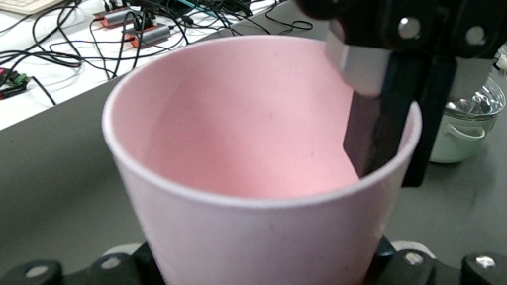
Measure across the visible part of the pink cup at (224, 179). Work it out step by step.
Physical size ≈ 6.1 cm
Edges: (123, 179), (401, 179)
Size in pixels = 401 - 123 = 278 px
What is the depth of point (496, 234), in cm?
66.5
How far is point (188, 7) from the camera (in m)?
1.02
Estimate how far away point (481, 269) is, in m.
0.10
